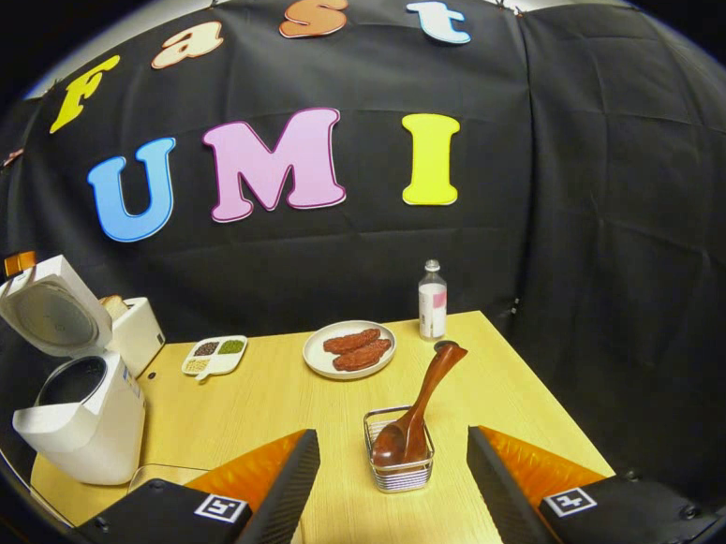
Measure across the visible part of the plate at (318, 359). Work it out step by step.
Physical span: about 20.6 cm
Edges: (303, 350), (395, 350)
Apparent span = 395 - 303 = 92 px
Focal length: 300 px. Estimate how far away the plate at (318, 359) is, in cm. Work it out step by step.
Distance = focal length * physical span / apparent span = 300 * 20.6 / 92 = 67.2 cm
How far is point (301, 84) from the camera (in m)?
0.570
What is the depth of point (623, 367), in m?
0.646
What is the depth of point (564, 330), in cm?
84.2
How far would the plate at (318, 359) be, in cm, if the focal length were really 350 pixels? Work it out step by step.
Distance = focal length * physical span / apparent span = 350 * 20.6 / 92 = 78.4 cm
